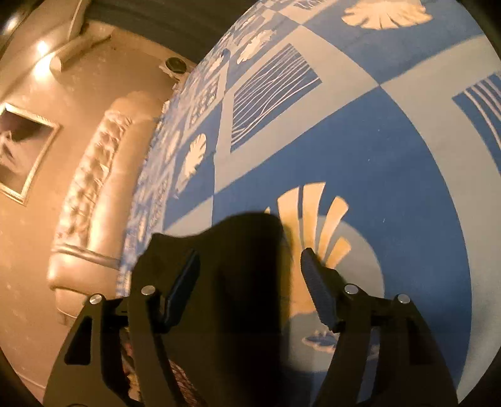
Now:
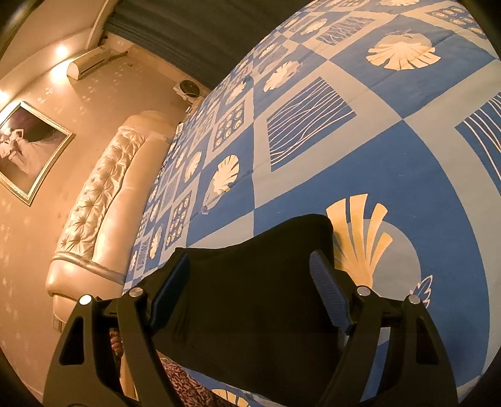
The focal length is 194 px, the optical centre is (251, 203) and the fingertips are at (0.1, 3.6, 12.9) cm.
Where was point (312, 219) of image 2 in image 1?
[252, 217]
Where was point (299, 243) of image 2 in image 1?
[246, 243]
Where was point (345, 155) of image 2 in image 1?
[304, 131]
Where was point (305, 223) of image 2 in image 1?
[245, 220]
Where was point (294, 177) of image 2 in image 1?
[249, 159]
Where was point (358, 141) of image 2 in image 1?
[320, 114]
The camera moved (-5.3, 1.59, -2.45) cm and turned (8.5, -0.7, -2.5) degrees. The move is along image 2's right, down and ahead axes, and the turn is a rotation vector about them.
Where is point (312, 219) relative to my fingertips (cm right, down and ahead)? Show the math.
Same point in image 1: (252, 217)
Lens distortion: small
Corrected for the turn = (252, 217) rotated by (-8.5, 0.7, 2.5) degrees = (253, 247)
Parallax in x = 253 - 312 = -59 px
Pixels from centre = 253 - 251 = 2 px
Depth = (focal length · move right - pixels from centre · move ahead) / parallax = (194 · (-5.3) - 2 · (-2.45)) / (-59) = (-1028.2 - (-4.9)) / (-59) = -1023.3 / (-59) = 17.3 cm
Right of the camera ≈ 5.7 cm
Down from the camera ≈ 1.6 cm
From the fingertips = (right, down, depth) - fingertips = (5.7, 1.6, 17.3) - (0.1, 3.6, 12.9) = (5.6, -2.0, 4.4) cm
Between the fingers? no
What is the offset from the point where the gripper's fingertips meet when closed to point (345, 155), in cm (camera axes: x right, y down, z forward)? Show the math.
Same point in image 1: (304, 131)
Lens distortion: too large to triangulate
Depth ≈ 19.2 cm
Right of the camera ≈ 10.5 cm
Down from the camera ≈ -5.3 cm
From the fingertips = (right, down, depth) - fingertips = (10.5, -5.3, 19.2) - (0.1, 3.6, 12.9) = (10.4, -8.9, 6.3) cm
Between the fingers? no
